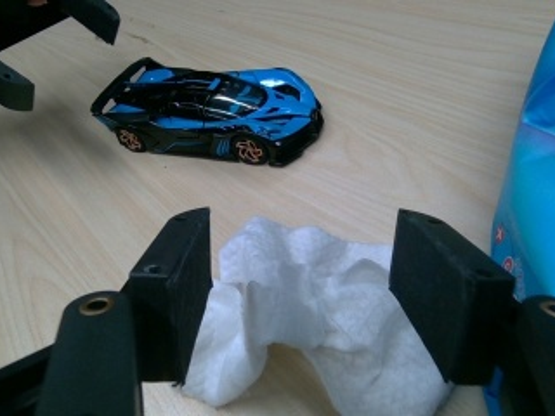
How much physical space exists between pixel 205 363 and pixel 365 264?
0.072 meters

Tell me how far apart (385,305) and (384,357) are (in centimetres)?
1.9

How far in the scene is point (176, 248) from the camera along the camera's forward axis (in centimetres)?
7.8

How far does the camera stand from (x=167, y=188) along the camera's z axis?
0.748ft

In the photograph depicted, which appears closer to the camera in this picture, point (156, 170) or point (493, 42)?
point (156, 170)

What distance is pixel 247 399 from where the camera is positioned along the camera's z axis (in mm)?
141

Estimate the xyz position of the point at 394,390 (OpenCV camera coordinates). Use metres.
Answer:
(0.041, 0.064, 0.132)

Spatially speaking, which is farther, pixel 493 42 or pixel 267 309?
pixel 493 42

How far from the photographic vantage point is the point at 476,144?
0.204 m

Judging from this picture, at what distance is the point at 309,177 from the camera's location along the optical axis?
211 millimetres

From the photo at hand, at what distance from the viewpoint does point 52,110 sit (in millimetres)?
325

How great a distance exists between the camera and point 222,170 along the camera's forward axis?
229mm

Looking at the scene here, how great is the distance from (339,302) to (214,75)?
0.169 metres

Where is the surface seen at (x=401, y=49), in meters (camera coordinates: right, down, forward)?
(0.091, -0.117, 0.280)

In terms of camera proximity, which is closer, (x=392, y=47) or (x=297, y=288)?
(x=297, y=288)

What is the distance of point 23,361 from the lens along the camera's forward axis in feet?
0.204

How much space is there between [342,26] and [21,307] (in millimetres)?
308

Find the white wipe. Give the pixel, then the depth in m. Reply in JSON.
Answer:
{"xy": [306, 304], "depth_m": 0.134}
